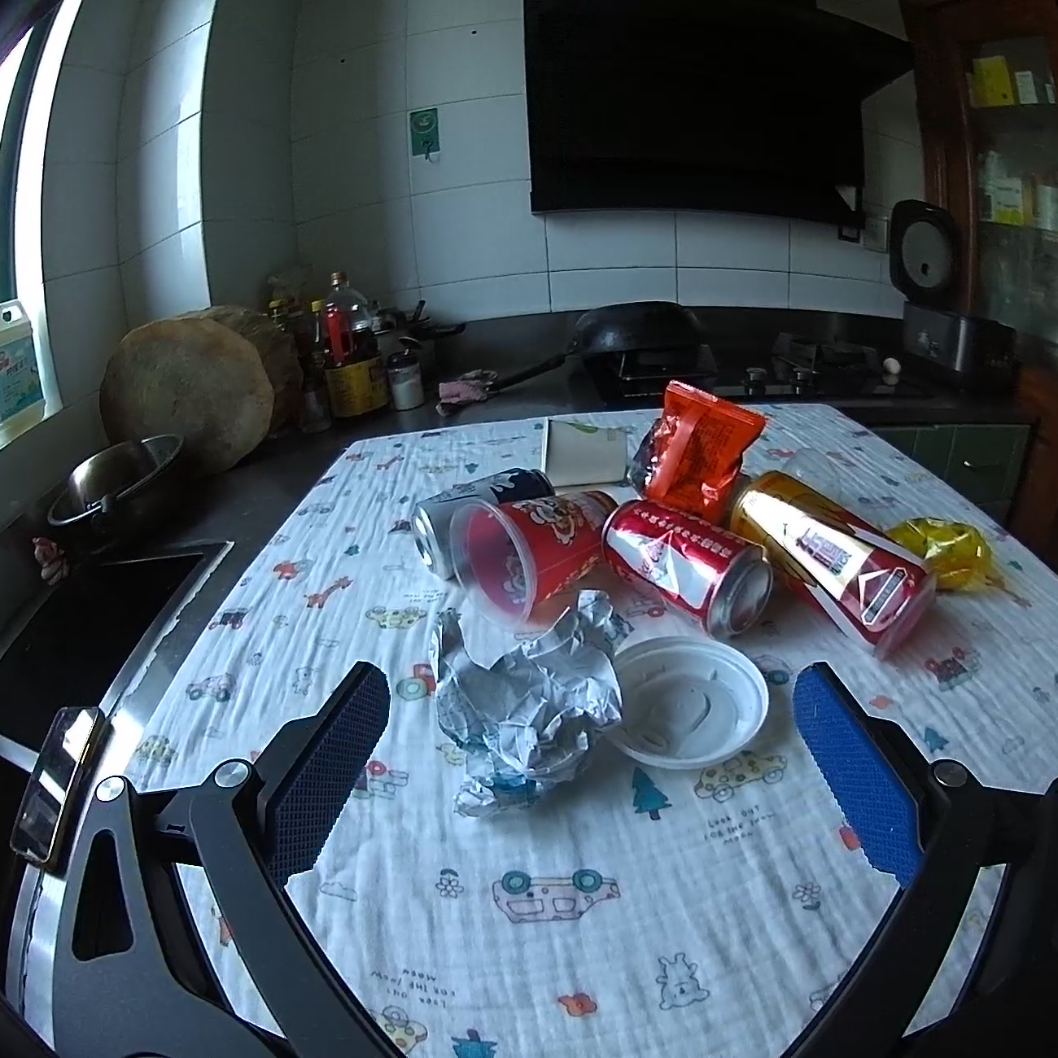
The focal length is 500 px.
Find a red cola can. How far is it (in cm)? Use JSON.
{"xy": [711, 574], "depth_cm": 28.6}
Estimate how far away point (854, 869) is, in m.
0.167
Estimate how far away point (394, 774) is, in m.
0.234
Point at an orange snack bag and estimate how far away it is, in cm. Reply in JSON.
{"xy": [702, 435], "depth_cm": 35.5}
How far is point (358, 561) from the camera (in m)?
0.424
